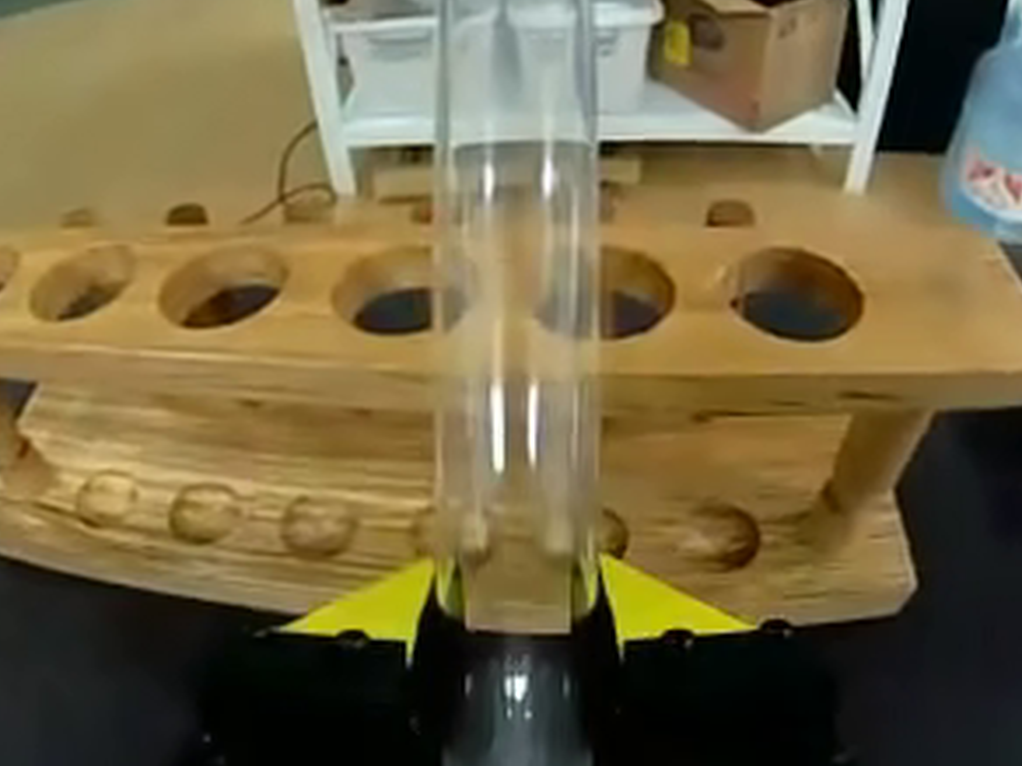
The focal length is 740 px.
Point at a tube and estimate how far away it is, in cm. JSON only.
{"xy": [512, 180], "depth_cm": 9.3}
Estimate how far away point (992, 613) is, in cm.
14.7
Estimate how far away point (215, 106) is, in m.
1.944
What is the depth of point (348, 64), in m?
1.472
